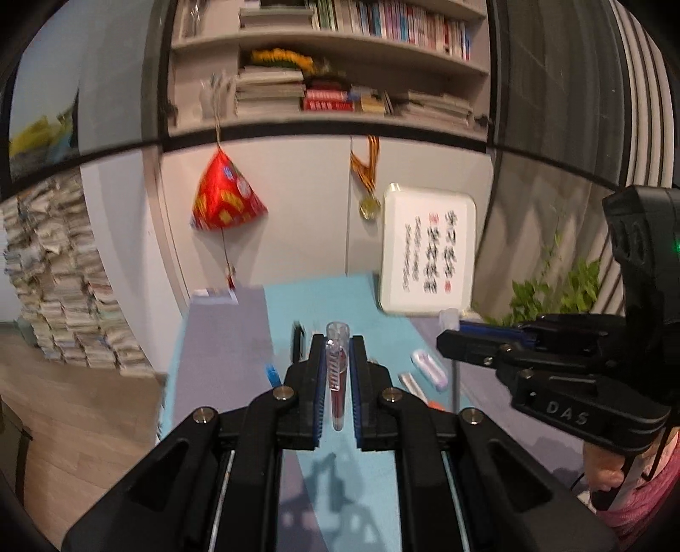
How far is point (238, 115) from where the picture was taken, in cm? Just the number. 56.6
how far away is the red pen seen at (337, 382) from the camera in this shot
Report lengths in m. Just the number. 0.116
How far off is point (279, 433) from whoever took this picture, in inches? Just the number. 2.5
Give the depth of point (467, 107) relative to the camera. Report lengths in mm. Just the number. 732
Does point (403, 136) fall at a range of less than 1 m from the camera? yep
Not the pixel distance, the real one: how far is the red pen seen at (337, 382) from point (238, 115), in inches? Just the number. 28.3
